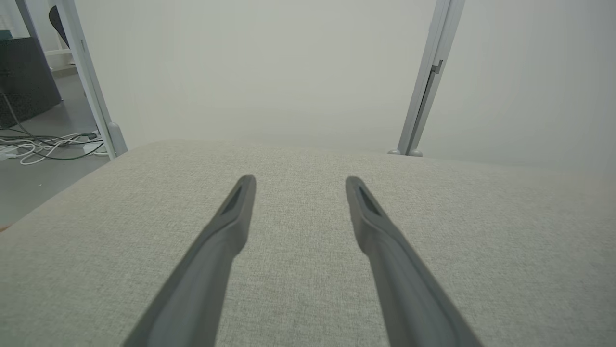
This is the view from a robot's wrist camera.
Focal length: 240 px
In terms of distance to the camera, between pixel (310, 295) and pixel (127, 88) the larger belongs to pixel (127, 88).
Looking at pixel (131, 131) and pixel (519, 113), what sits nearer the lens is pixel (519, 113).
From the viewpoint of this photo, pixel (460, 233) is 25.1 cm away.
